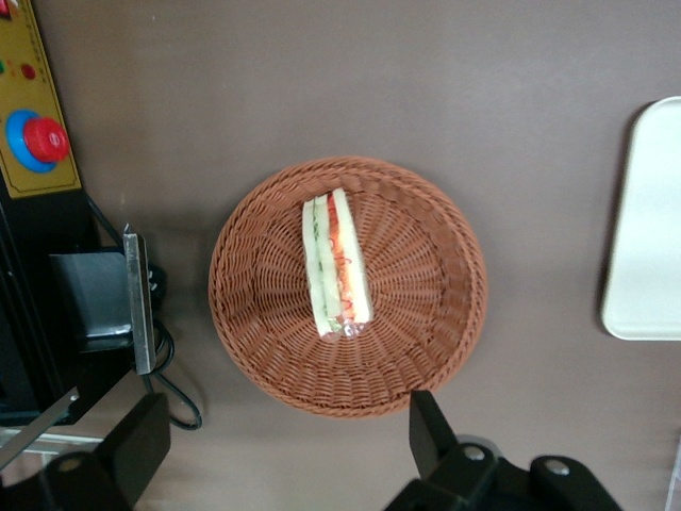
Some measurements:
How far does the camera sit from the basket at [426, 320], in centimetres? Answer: 48.4 cm
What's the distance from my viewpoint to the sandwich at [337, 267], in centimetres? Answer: 38.2 cm
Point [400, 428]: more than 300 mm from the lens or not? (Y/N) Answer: Y
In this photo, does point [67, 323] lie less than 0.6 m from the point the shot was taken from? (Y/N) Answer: Y
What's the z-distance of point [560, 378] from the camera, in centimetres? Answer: 50.8 cm
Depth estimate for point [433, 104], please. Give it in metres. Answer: 0.428 m
